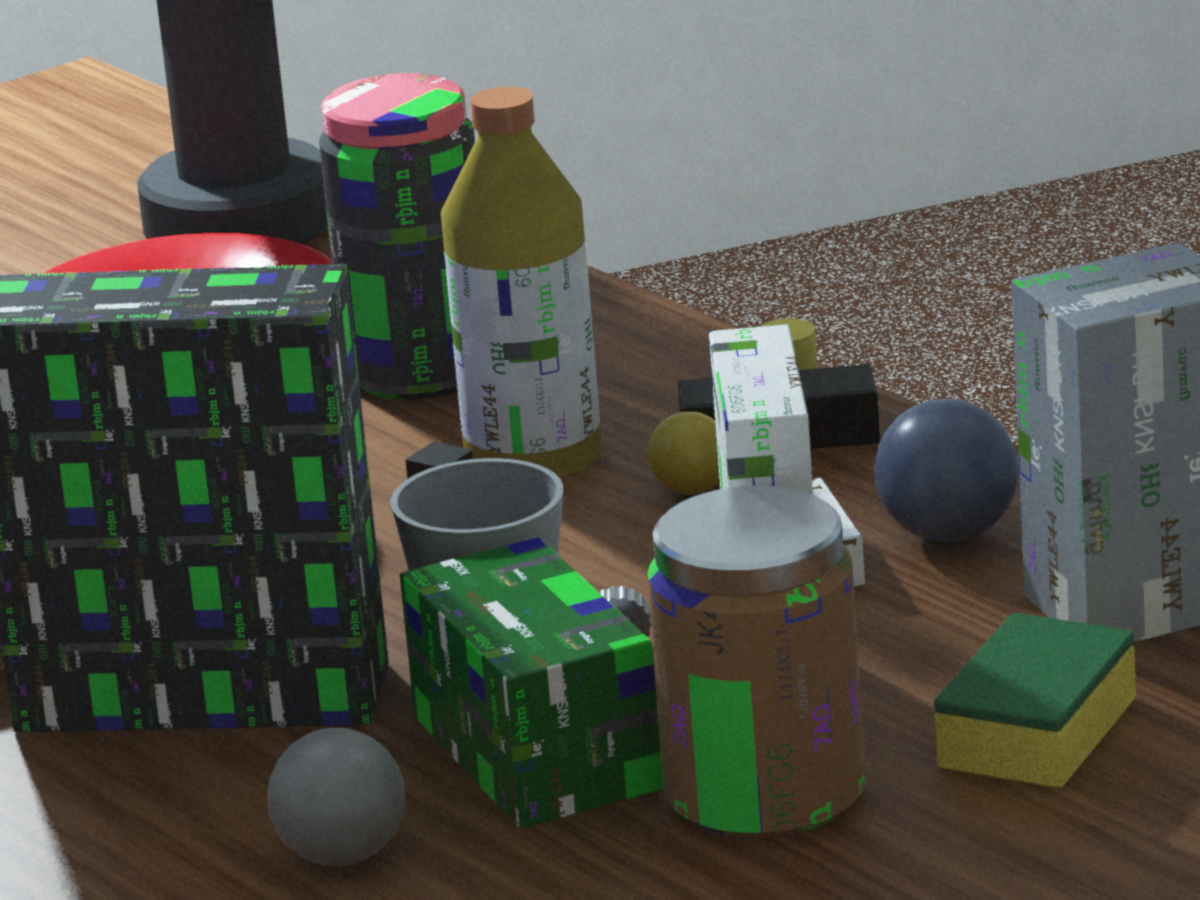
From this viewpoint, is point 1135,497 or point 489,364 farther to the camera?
point 489,364

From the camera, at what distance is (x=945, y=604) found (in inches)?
83.21

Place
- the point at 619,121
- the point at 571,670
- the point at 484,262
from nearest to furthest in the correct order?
the point at 571,670 → the point at 484,262 → the point at 619,121

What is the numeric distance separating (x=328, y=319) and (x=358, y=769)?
0.20 metres

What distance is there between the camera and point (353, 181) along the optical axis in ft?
7.62

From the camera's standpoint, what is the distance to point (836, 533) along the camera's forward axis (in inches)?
74.75

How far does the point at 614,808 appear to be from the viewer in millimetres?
1963

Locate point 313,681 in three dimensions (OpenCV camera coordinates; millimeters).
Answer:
(-125, 101, 2041)

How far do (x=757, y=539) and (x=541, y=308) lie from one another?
1.199 feet

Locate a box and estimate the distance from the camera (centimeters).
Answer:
(185, 502), 201.1 centimeters

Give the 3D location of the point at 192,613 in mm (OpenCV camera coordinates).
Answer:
(-178, 71, 2033)

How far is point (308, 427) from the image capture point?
78.35 inches

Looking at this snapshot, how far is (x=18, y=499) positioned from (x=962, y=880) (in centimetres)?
44.7

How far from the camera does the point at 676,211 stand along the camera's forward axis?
16.099ft

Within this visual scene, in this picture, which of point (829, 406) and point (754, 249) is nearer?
point (829, 406)

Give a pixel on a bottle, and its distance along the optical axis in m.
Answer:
[520, 296], 2.230 m

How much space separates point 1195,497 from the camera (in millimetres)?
2048

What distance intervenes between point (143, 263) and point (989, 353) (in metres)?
2.20

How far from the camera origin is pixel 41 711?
2.06 meters
